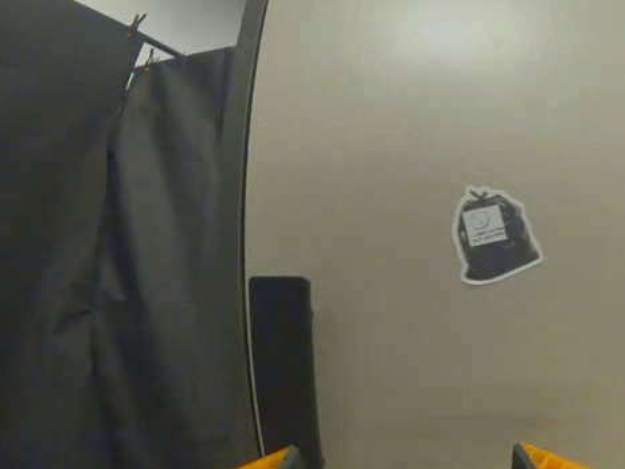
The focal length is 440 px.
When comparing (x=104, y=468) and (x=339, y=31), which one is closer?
(x=339, y=31)

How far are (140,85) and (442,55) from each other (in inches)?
57.41

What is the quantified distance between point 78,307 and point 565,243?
47.75 inches

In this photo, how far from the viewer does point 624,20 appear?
180mm

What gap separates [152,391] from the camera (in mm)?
1076

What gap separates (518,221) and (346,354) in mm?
117

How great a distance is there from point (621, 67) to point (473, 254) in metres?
0.148

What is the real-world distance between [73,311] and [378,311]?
3.679ft

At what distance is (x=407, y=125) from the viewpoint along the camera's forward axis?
21.9 centimetres

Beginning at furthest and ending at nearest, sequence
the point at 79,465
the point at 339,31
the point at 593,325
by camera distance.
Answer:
1. the point at 79,465
2. the point at 339,31
3. the point at 593,325

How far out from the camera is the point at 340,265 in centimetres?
22.5

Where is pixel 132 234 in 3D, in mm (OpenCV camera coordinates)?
(-512, -8, 1174)

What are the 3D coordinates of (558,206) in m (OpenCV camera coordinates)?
(0.117, -0.018, 0.189)

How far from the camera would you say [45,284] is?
1.016m

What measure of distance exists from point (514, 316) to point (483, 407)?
0.057 m

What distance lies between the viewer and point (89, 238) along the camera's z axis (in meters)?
1.167

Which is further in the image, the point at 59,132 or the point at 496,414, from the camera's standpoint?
the point at 59,132

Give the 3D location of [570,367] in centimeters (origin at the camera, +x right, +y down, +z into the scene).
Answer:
(12.3, 7.5, 17.9)

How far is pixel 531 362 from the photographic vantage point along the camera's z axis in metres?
0.186

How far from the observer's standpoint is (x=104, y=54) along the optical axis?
51.22 inches

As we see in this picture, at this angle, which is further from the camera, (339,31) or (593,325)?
(339,31)

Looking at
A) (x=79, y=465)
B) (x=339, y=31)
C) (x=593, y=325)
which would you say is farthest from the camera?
(x=79, y=465)

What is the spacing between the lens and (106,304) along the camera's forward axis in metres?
1.133
